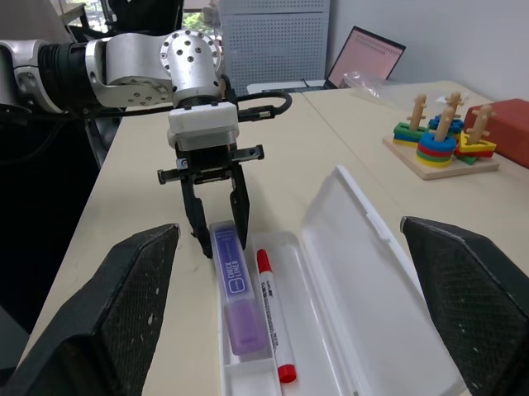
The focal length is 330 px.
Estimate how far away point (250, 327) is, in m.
0.26
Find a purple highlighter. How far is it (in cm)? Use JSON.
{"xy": [246, 330], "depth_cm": 26.2}
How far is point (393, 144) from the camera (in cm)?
56.6
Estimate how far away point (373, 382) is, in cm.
23.8
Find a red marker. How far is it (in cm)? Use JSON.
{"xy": [274, 313], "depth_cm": 29.1}
